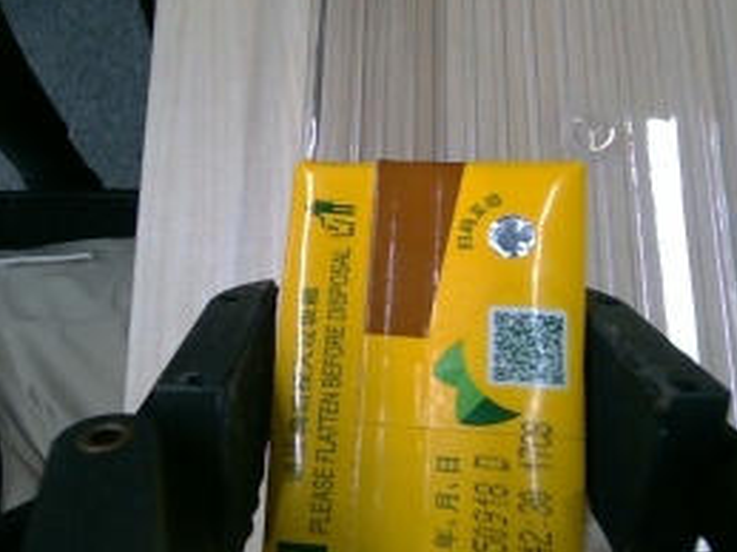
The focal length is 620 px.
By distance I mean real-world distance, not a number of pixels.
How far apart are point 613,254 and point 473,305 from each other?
5.77 inches

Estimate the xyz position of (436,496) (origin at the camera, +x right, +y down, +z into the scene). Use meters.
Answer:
(0.007, 0.022, 0.061)

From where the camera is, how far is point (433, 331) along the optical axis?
0.07 meters

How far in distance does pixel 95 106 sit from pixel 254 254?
2.828 feet

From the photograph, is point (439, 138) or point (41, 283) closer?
point (439, 138)

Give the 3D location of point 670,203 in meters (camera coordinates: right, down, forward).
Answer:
(0.096, -0.023, 0.200)

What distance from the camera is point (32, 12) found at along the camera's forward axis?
98.9 cm

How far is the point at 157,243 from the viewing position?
0.21 meters

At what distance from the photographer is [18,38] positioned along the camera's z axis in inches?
38.48

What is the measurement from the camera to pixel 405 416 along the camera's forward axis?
63mm

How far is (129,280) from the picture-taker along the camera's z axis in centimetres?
30.6

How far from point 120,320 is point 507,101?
0.20m

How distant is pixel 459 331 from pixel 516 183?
0.059ft

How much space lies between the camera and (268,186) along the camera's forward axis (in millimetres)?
212

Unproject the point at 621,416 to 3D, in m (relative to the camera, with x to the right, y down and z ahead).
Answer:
(0.029, 0.016, 0.071)

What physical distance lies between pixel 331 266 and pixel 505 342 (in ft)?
0.07

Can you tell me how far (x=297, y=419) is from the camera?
0.06m

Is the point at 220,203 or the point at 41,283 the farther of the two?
the point at 41,283

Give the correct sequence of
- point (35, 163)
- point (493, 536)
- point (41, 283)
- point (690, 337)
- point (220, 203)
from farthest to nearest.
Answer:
point (35, 163), point (41, 283), point (220, 203), point (690, 337), point (493, 536)

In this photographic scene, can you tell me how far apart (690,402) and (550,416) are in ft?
0.05

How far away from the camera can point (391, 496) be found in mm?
61

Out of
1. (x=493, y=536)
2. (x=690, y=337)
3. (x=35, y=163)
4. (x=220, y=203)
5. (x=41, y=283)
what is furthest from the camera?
(x=35, y=163)

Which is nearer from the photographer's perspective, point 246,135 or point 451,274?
point 451,274
